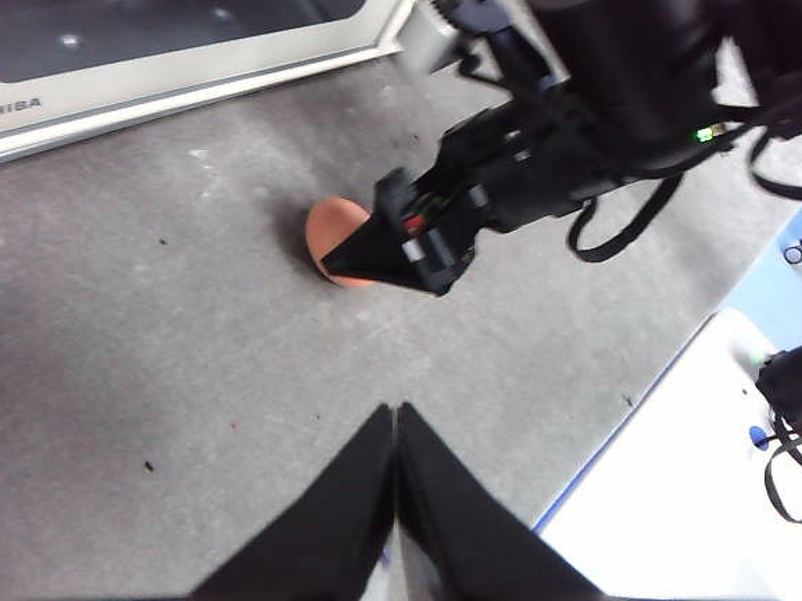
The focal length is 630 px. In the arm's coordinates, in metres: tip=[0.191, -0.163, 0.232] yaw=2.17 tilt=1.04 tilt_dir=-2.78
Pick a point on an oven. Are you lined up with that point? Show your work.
Oven: at (82, 35)
Going straight down, the gripper lands at: (218, 600)
Gap right in the picture ~ -0.113 m
Gap up in the picture ~ 0.204 m
Picture right, in the arm's axes = (cos(yaw), sin(yaw)) = (cos(2.17), sin(2.17)) = (-0.564, 0.826)
Picture up, in the arm's axes = (-sin(yaw), cos(yaw)) = (-0.826, -0.564)
Move = gap right * picture right + gap up * picture up = -0.113 * (-0.564, 0.826) + 0.204 * (-0.826, -0.564) = (-0.105, -0.208) m
Target = tip + move = (0.191, -0.163) + (-0.105, -0.208) = (0.086, -0.371) m
Length of the move = sqrt((-0.105)**2 + (-0.208)**2) = 0.233 m
Lined up (within 0.02 m)? 0.233 >= 0.02, so no
